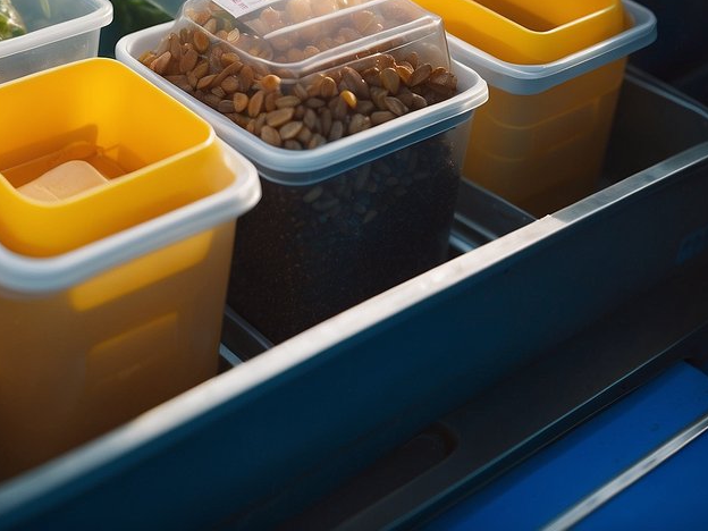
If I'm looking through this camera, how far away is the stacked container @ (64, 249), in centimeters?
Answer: about 82.3 centimeters
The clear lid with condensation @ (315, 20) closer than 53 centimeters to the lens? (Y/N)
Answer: N
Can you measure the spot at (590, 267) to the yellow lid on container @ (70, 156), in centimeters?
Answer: about 28.7 centimeters
